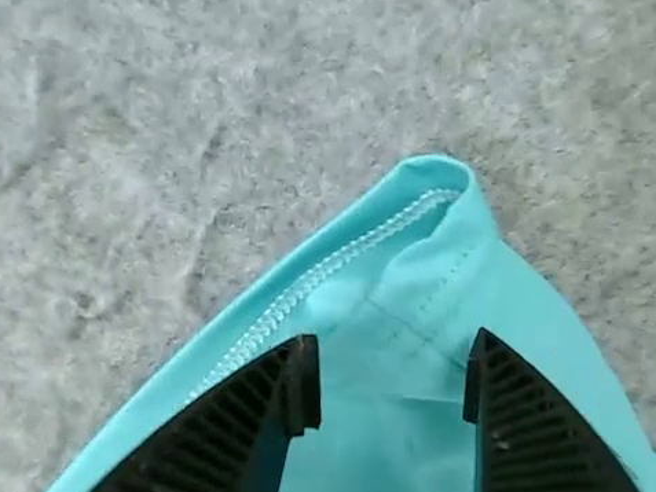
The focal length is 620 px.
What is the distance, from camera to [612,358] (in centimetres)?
18.1

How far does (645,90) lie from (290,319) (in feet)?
0.353

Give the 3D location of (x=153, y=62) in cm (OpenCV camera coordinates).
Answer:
(-3.9, -4.1, 14.2)

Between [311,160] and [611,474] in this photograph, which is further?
[311,160]

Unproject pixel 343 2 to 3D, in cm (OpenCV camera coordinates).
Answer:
(0.4, -5.6, 14.5)

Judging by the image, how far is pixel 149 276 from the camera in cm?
15.4

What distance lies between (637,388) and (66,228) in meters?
0.165

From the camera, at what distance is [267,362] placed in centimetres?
12.0

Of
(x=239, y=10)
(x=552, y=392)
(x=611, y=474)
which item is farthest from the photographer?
(x=239, y=10)

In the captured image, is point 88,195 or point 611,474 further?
point 88,195

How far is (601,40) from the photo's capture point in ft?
0.508

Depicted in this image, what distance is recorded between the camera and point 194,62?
0.144m

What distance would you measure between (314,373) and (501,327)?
0.175 feet

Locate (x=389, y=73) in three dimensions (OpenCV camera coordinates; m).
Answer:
(0.015, -0.041, 0.150)

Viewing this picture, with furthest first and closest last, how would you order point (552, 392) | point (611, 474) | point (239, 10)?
point (239, 10), point (552, 392), point (611, 474)

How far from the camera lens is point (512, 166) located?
0.160 metres

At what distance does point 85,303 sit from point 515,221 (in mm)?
110

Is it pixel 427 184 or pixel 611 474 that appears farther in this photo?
pixel 427 184

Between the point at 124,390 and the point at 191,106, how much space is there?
7.3 cm

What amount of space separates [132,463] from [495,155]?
112 millimetres

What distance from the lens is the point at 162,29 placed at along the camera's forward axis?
0.141 meters

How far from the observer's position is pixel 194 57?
14.3 centimetres

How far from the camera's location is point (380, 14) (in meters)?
0.146
